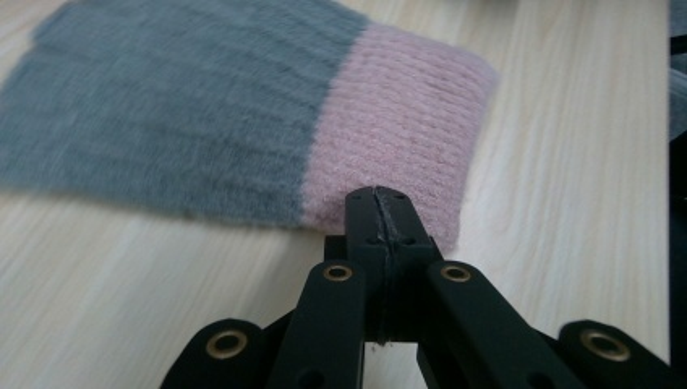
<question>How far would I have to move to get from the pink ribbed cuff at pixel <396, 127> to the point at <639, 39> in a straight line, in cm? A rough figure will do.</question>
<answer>15 cm</answer>
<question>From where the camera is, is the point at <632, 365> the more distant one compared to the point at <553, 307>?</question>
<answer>No</answer>
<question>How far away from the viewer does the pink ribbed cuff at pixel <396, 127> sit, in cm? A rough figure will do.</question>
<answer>14 cm</answer>
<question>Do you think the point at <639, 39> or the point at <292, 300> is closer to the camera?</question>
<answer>The point at <292, 300></answer>
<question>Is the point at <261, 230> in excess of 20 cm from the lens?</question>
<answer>No</answer>
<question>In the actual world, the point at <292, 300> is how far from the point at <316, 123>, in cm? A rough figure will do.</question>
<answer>6 cm</answer>
